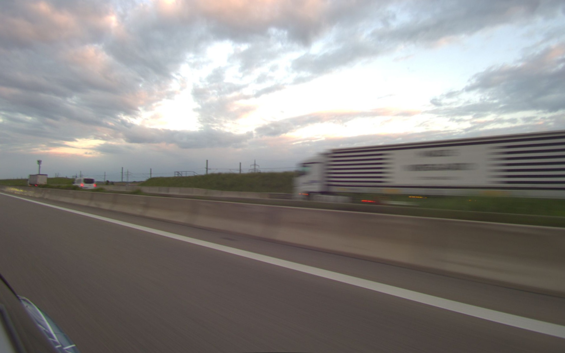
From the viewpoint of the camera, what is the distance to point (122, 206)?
43.7 feet

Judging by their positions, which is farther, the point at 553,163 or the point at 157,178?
the point at 157,178

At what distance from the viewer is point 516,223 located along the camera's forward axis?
170 inches

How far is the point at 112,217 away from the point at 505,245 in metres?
12.7

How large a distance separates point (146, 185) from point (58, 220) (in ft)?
180

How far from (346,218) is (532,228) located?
9.12ft

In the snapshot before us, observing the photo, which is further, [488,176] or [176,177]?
[176,177]

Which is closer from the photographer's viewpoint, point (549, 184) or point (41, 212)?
point (549, 184)

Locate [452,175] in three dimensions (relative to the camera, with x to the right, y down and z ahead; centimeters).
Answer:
(899, -2, 1517)

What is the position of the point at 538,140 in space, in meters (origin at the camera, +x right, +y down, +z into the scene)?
(11.54, -1.50, 12.99)

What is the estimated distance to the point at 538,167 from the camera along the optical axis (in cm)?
1295

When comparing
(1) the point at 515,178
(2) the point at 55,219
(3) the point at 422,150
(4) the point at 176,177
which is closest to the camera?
(2) the point at 55,219

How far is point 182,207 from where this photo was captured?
9895 millimetres

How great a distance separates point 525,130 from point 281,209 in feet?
42.6

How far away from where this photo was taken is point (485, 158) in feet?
46.8

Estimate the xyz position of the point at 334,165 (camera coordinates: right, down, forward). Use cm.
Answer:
(384, -67, 1994)

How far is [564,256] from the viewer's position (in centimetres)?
366

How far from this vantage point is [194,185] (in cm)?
5048

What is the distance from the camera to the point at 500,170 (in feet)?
45.4

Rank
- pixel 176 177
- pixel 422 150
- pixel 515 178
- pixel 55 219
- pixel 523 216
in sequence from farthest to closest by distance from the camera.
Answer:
pixel 176 177, pixel 422 150, pixel 515 178, pixel 55 219, pixel 523 216

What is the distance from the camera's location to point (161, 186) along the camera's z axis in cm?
5787

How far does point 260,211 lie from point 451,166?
12.3m

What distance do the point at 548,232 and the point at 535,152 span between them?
40.2ft
